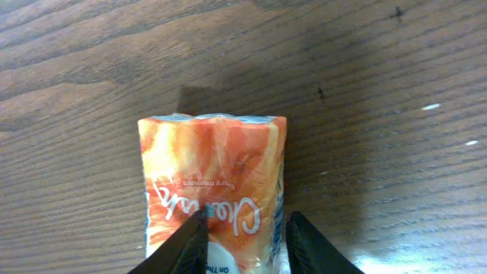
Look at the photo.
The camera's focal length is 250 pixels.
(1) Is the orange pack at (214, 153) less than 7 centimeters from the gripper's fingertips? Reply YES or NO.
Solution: YES
